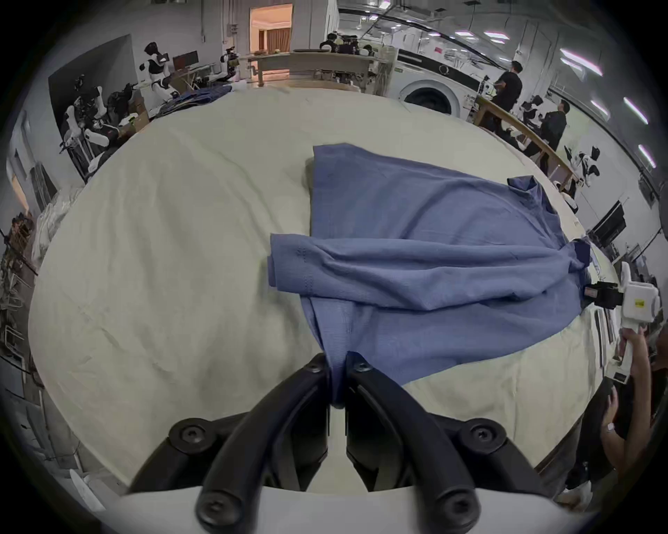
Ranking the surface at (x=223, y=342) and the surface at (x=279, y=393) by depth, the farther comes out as the surface at (x=223, y=342).
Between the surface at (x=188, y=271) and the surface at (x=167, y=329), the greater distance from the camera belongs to the surface at (x=188, y=271).
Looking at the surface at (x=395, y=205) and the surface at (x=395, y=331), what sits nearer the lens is the surface at (x=395, y=331).
